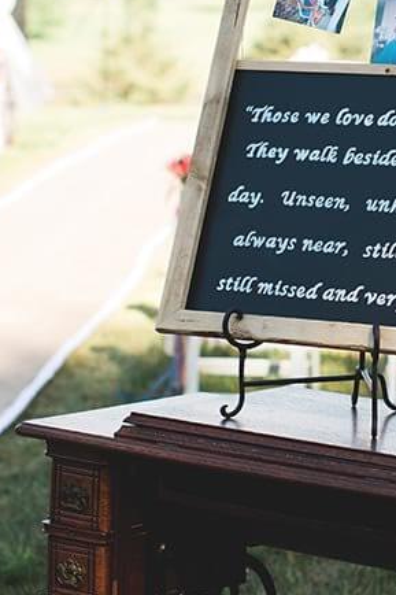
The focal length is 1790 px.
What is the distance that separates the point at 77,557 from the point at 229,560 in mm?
402

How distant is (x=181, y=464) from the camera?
111 inches

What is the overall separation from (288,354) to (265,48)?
44.0 feet

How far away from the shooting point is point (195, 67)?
2195 centimetres

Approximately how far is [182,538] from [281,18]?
3.04 feet

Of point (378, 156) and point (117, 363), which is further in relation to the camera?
point (117, 363)

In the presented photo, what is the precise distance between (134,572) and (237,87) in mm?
847

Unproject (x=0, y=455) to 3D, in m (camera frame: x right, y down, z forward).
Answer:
(-0.71, 0.57, 6.46)

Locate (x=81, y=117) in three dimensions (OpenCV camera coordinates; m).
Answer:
(-1.27, -1.97, 19.70)

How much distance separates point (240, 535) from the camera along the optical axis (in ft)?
10.7

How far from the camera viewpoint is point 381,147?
2.92 meters

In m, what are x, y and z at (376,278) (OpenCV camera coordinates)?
(0.28, -0.03, 2.85)

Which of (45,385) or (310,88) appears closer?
(310,88)

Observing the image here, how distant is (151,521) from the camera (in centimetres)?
309

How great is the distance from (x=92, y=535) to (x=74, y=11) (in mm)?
26887

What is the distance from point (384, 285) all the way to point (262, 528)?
1.86 ft

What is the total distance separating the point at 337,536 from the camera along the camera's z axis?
2860 millimetres

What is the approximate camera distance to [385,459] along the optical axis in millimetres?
2672

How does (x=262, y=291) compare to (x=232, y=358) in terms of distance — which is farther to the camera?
(x=232, y=358)

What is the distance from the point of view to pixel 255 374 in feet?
25.9

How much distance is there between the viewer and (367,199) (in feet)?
9.50
